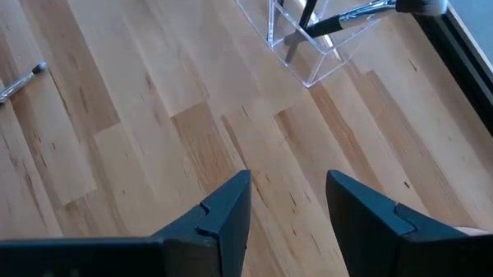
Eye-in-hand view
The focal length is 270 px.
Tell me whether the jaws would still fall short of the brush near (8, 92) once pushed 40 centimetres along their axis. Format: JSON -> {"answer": false}
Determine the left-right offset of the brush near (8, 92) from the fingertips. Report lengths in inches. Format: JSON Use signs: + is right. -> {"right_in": -10.3}
